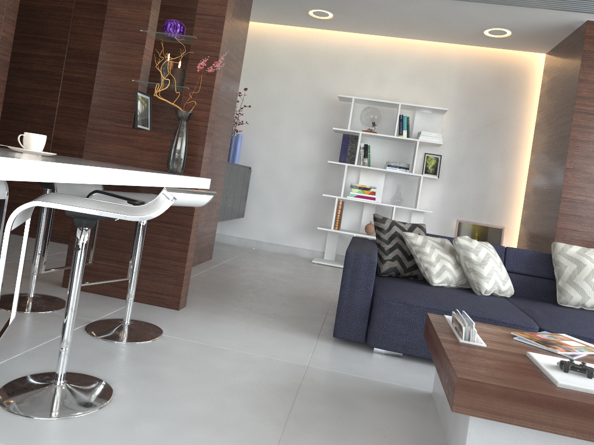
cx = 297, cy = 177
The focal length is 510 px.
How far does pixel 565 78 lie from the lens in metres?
4.63

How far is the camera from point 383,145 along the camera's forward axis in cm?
568

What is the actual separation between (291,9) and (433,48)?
1639 mm

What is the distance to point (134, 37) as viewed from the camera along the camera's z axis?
2980 mm

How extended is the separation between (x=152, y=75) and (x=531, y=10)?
3.23m

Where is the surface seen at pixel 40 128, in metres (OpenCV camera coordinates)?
(-2.20, -0.42, 4.41)

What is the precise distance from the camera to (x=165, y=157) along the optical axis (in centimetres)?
292

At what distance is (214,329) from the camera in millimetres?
2633

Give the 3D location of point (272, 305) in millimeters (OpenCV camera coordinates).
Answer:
(-157, 839, 3350)

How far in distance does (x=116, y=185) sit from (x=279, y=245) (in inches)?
120

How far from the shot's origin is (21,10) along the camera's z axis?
4.48m

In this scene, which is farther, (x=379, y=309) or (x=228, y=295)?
(x=228, y=295)

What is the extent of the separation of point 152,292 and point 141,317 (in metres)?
0.26

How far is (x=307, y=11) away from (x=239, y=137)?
1560 millimetres

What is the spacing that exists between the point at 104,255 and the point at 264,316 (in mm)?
995

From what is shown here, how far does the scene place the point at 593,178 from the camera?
4.27 meters

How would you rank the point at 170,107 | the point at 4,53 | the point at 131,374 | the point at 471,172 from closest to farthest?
the point at 131,374
the point at 4,53
the point at 170,107
the point at 471,172

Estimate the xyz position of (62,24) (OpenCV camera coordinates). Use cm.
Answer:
(-202, -132, 442)

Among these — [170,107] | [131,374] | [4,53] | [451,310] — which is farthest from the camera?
[170,107]

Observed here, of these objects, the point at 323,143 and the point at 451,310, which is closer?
the point at 451,310

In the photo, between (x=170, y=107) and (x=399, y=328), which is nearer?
(x=399, y=328)

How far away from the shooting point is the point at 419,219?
556 cm

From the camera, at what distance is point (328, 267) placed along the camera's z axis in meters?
5.29
